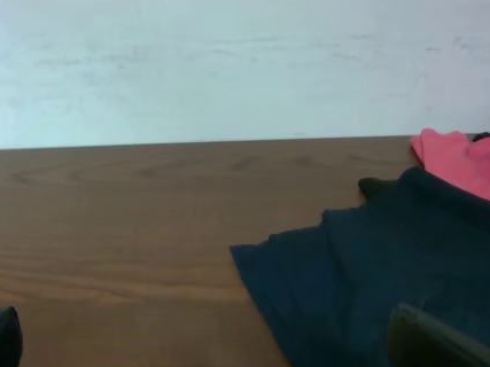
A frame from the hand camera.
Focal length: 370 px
> Please say if the navy garment at [435, 249] is on the left or right of the tool.
Right.
> The navy garment at [435, 249]: how far in front of the fingers, along the direction the hand points?
Around 0.22 metres.
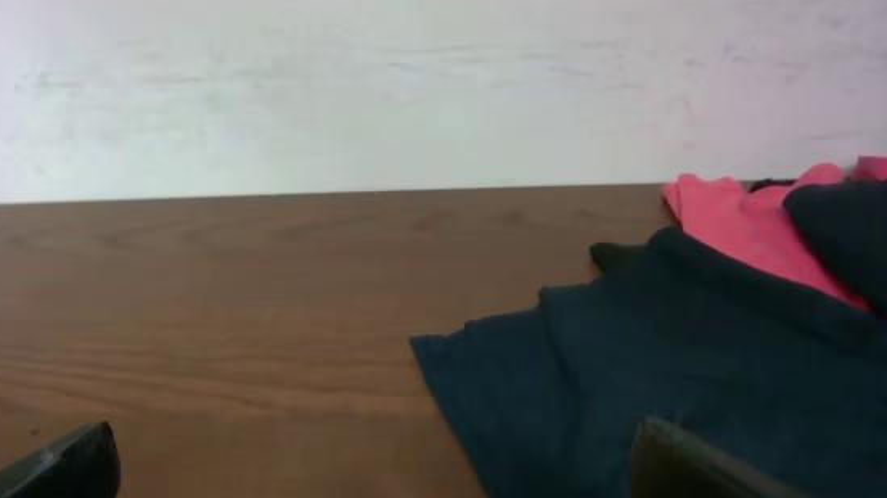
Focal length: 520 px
> Please say if the navy garment at [693, 341] is on the left or right of the tool.
Right.
> The navy garment at [693, 341]: how far in front of the fingers, along the direction the hand points?
Around 0.22 metres.
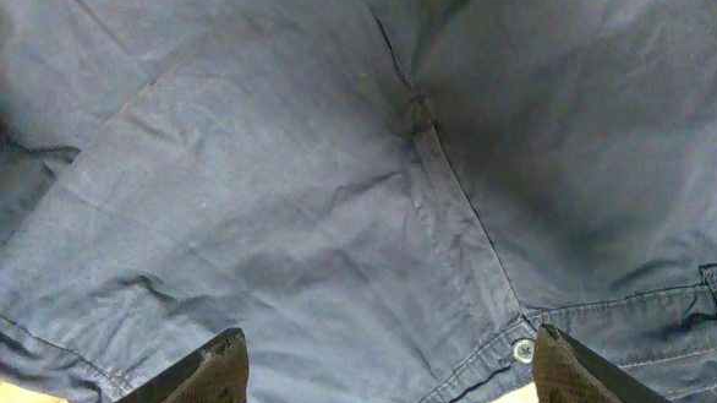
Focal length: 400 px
> Please say if the button is on the left or right of the tool.
Right.
> The navy garment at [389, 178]: how far in front of the fingers, along the direction the hand points?
Around 0.18 metres.
